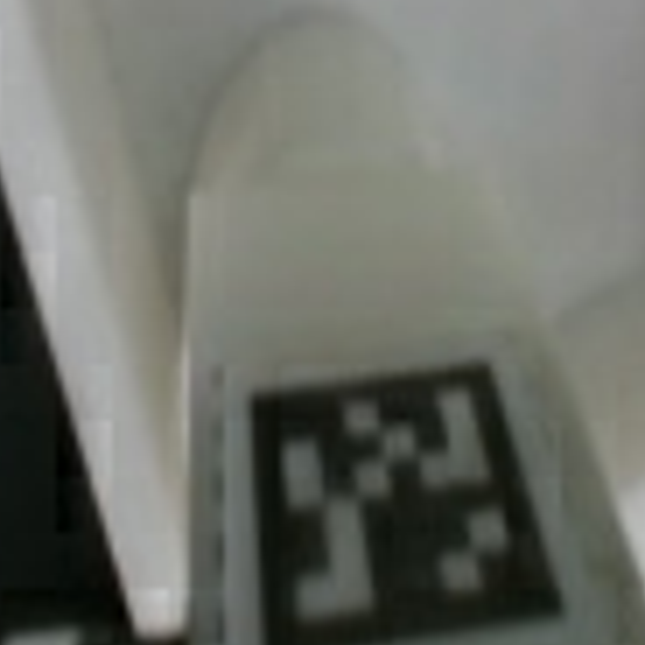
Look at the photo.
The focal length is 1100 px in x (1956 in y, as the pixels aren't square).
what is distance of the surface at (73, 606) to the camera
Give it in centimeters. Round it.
15 cm
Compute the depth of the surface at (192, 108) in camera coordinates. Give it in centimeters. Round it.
13 cm
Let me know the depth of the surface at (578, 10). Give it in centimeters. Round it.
13 cm
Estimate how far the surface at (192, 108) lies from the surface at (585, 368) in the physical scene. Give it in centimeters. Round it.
5 cm
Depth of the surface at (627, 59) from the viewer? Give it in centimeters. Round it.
14 cm
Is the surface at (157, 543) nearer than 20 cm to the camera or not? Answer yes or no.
yes
